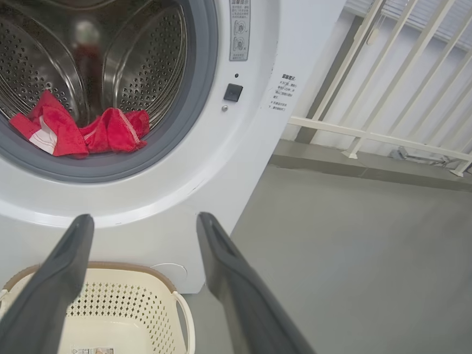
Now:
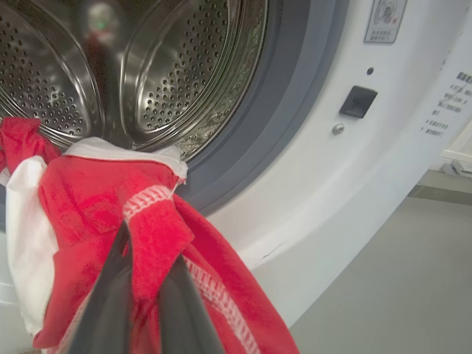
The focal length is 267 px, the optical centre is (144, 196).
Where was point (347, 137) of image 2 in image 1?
[230, 113]
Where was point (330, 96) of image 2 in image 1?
[217, 89]
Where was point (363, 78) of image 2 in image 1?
[233, 79]
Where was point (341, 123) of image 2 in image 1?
[225, 105]
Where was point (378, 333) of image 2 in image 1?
[313, 279]
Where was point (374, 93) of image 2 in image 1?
[241, 87]
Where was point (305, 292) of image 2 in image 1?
[226, 218]
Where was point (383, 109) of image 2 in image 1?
[249, 96]
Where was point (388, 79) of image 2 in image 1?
[248, 80]
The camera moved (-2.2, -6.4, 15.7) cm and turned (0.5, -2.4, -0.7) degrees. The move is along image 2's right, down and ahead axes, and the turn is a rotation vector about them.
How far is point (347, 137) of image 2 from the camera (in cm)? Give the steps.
Same point in image 1: (230, 113)
Lens distortion: small
Corrected for the turn = (230, 113) rotated by (-0.5, 2.4, 0.7) degrees = (243, 115)
Disparity in x = 243 - 347 = -104 px
Pixels from centre = 243 - 144 = 99 px
Depth = (focal length * move right - pixels from centre * move ahead) / disparity = (267 * (-2.2) - 99 * 15.7) / (-104) = (-587.4 - 1554.3) / (-104) = -2141.7 / (-104) = 20.6 cm
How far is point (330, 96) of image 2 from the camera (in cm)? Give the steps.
Same point in image 1: (217, 89)
Lens distortion: small
Corrected for the turn = (217, 89) rotated by (-0.5, 2.4, 0.7) degrees = (230, 91)
Disparity in x = 230 - 330 = -100 px
Pixels from centre = 230 - 144 = 86 px
Depth = (focal length * move right - pixels from centre * move ahead) / disparity = (267 * (-2.2) - 86 * 15.7) / (-100) = (-587.4 - 1350.2) / (-100) = -1937.6 / (-100) = 19.4 cm
